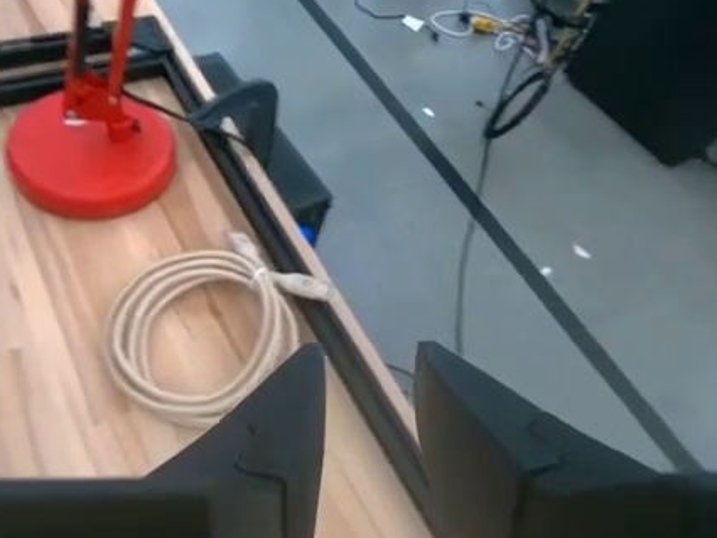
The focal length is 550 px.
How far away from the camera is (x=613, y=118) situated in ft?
7.415

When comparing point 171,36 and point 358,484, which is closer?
point 358,484

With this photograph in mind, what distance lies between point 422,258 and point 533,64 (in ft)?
3.883

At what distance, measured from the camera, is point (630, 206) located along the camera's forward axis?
1.994 meters

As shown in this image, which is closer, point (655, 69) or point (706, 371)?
point (706, 371)

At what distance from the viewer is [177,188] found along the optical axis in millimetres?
508

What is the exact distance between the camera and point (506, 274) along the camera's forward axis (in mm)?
1680

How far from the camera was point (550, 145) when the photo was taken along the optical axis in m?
2.074

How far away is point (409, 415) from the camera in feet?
1.416

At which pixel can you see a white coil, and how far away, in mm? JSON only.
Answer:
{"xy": [201, 329], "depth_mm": 438}

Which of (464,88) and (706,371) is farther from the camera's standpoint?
(464,88)

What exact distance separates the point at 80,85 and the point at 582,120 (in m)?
2.143

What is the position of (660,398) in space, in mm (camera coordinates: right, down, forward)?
(839, 363, 1574)

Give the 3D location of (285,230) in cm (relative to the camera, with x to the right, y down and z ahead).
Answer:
(-6.9, -3.6, 51.1)

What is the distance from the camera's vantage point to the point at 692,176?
86.00 inches

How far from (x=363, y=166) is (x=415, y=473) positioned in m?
1.452

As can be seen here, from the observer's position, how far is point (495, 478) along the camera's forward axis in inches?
2.83

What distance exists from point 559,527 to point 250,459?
33mm
